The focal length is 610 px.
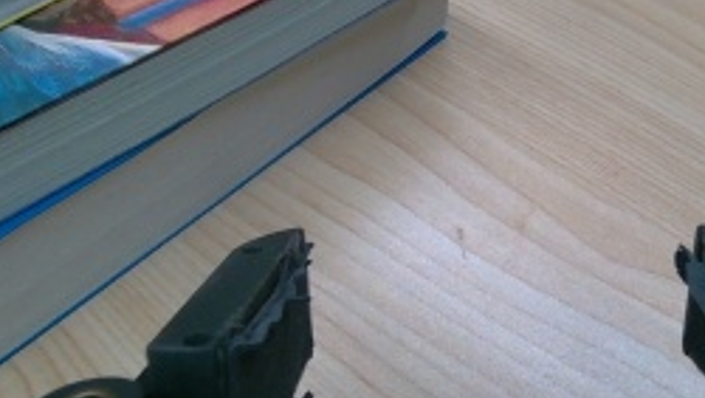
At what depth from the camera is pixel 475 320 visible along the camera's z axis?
0.493ft

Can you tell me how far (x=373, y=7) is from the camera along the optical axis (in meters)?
0.163

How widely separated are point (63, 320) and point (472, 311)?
0.324 feet

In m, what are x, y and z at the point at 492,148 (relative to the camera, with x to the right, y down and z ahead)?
(0.043, -0.015, 0.183)

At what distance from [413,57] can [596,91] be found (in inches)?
2.44

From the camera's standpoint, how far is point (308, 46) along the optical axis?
15.7 centimetres

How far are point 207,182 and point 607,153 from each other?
117 millimetres

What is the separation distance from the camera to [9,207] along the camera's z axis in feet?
0.425

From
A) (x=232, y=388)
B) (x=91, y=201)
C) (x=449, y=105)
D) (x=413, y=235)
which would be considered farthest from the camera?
(x=449, y=105)

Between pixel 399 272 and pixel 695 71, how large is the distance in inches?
5.14

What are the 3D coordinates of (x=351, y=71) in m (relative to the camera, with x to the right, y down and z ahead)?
(0.000, -0.037, 0.183)

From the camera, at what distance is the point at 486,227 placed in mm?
166

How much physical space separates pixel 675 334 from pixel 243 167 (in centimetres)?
12.2

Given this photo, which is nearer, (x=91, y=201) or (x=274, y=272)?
(x=274, y=272)

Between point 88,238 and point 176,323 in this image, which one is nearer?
point 176,323

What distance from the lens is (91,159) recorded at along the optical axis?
135 mm

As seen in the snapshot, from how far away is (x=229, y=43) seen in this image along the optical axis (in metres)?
0.140

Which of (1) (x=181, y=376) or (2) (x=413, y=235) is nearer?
(1) (x=181, y=376)

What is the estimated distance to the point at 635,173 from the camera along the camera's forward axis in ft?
0.574

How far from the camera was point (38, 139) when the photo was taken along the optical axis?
12.5 centimetres

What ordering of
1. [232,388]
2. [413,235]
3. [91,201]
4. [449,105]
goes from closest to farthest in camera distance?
1. [232,388]
2. [91,201]
3. [413,235]
4. [449,105]

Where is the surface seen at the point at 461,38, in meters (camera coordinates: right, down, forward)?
(0.038, -0.056, 0.213)

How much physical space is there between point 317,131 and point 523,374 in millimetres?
93
